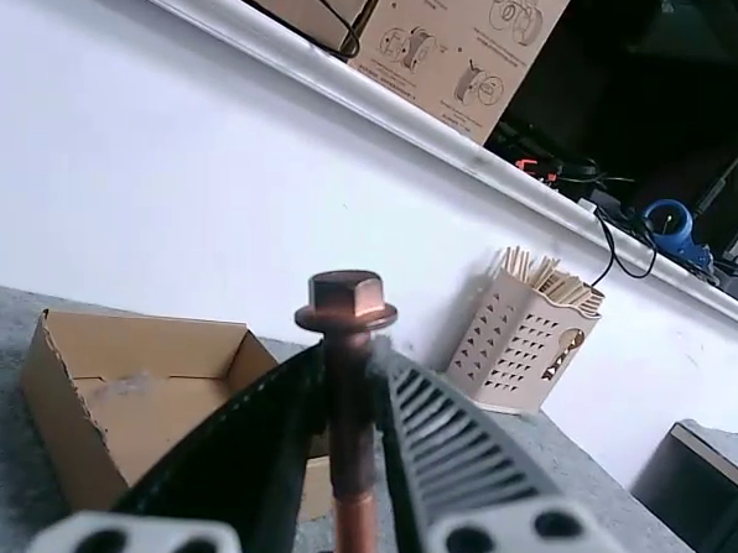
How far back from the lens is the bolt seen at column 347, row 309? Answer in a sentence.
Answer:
I'd say 117 millimetres.
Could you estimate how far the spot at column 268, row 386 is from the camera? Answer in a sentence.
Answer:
I'd say 114 millimetres.
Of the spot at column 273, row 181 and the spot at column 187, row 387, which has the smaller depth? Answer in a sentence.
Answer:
The spot at column 187, row 387 is closest.
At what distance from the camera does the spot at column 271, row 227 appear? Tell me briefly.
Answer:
About 517 millimetres.
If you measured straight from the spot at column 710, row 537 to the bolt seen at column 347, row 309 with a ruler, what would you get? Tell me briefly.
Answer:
Around 1288 millimetres, point to point.
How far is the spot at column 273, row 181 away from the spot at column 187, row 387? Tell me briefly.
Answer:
Somewhere around 192 millimetres.
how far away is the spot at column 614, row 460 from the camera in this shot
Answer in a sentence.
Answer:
Its depth is about 1092 millimetres.
